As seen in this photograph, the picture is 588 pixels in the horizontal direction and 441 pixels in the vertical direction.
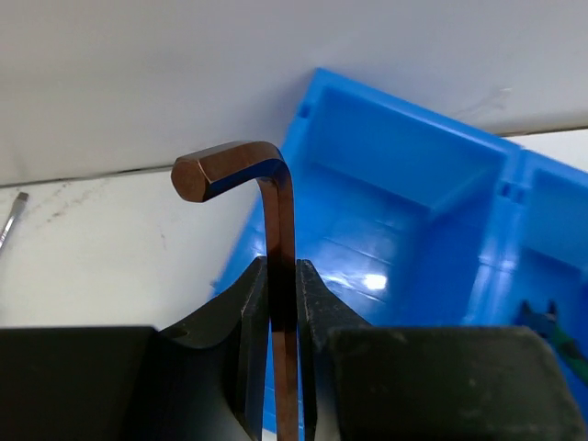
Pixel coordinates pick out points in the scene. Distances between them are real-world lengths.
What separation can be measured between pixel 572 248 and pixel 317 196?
224mm

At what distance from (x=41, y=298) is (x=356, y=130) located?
0.292m

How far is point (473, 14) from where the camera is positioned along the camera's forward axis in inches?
8.26

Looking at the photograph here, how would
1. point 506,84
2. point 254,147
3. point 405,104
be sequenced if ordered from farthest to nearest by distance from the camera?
point 506,84 → point 405,104 → point 254,147

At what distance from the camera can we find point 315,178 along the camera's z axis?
0.337 m

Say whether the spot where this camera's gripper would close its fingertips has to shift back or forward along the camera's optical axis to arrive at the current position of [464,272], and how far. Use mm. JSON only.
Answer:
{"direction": "forward", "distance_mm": 78}

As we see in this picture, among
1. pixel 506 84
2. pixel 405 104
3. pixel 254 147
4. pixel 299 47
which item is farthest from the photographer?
pixel 506 84

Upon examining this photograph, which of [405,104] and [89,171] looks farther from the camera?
[89,171]

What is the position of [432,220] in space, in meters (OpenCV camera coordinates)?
(0.125, -0.005, 0.330)

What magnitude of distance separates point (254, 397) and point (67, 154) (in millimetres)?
280

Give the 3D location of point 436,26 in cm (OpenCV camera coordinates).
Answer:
(8.5, -12.0, 21.4)

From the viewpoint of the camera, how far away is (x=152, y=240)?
1.040 ft

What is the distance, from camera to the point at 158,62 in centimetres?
20.8

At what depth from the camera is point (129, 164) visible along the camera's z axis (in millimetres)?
319

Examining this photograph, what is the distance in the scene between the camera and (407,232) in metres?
0.332

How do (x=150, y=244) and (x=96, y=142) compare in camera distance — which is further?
(x=150, y=244)

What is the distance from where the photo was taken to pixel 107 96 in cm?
23.0

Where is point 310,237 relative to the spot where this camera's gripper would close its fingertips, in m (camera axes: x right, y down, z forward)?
(0.018, -0.006, 0.173)

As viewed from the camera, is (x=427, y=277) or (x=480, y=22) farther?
(x=427, y=277)

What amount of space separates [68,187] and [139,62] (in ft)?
0.580

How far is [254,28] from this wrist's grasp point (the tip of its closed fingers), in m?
0.134

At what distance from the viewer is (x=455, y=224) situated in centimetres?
27.4

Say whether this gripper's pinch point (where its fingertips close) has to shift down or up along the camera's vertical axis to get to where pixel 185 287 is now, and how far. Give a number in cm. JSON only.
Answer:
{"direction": "down", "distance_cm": 3.6}

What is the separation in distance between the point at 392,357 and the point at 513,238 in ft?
0.736

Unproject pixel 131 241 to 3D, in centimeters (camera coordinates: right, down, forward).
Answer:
(-14.5, 1.4, 31.5)

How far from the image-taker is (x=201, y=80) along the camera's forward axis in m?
0.230

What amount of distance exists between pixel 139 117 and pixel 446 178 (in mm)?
236
